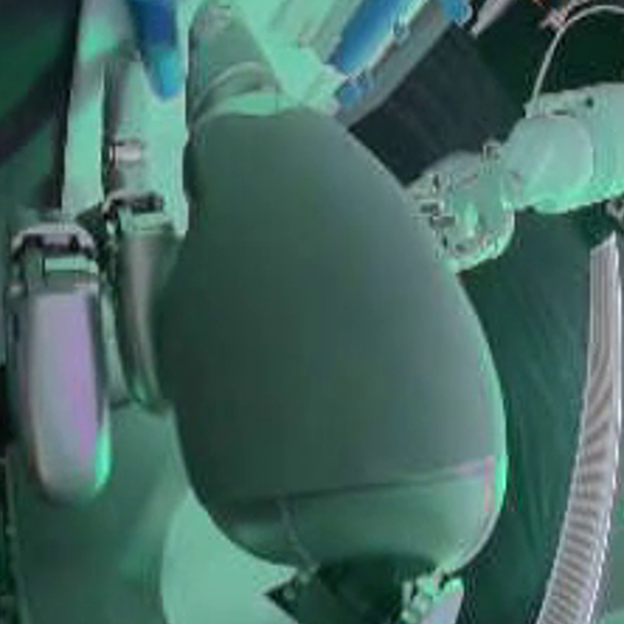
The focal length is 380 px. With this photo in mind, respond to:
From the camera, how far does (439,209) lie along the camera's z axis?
418 millimetres

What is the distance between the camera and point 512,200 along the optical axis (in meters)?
0.41

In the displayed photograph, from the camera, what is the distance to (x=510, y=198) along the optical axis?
1.328ft

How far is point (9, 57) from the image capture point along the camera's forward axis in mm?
69

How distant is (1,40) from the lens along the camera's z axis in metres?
0.06

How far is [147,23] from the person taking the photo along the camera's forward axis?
0.09 m

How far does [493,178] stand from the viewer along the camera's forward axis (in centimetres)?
41.1

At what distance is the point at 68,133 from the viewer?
113 mm

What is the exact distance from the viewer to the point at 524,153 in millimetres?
400
